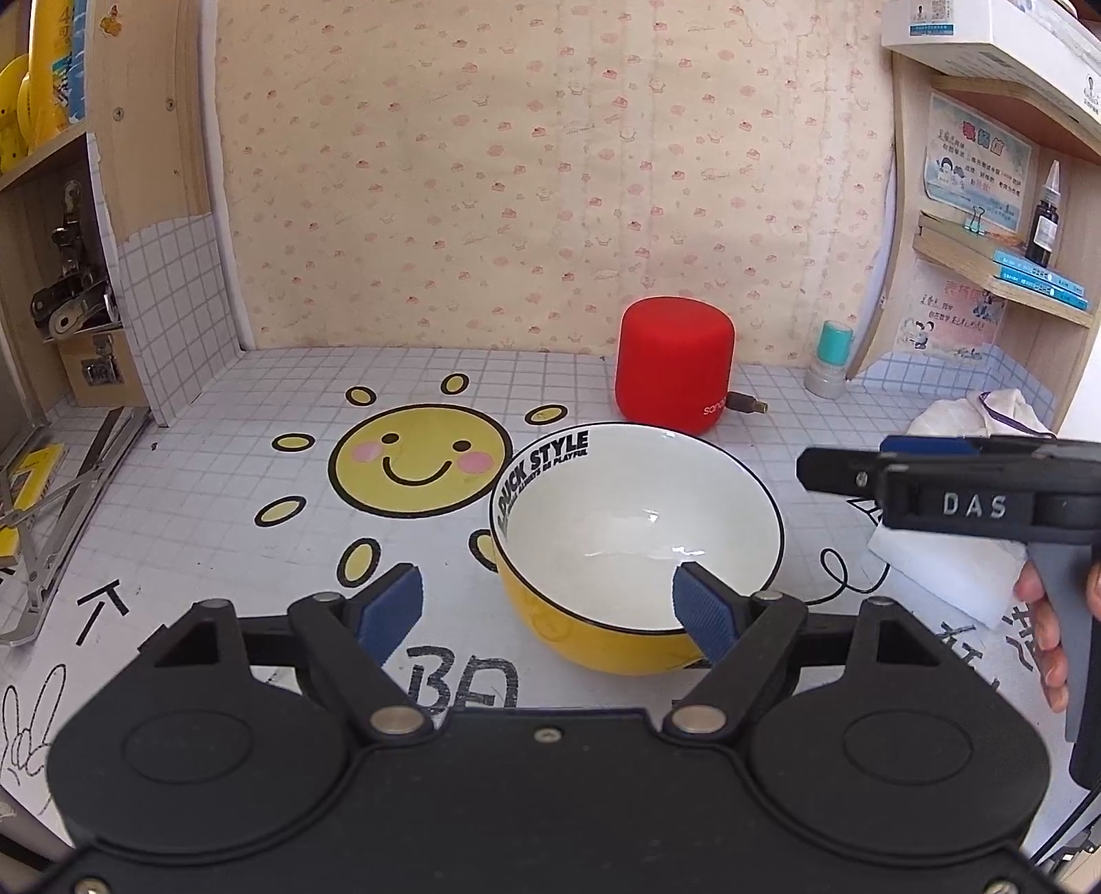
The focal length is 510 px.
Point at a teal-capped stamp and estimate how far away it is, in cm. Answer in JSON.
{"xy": [828, 360], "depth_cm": 39.1}
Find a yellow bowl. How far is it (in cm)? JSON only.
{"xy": [638, 542], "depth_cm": 24.4}
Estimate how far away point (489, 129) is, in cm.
33.5
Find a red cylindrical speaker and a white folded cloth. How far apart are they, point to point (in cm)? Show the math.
Red cylindrical speaker: pixel (673, 365), depth ≈ 31.3 cm
White folded cloth: pixel (942, 570), depth ≈ 23.5 cm
Gap across the image ≈ 20.4 cm
Depth gap = 31.3 − 23.5 = 7.8 cm
Straight-line distance = √(gap across the image² + depth gap²) = √(20.4² + 7.8²) = 21.8 cm
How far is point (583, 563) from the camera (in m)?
0.241
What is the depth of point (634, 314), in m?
0.327
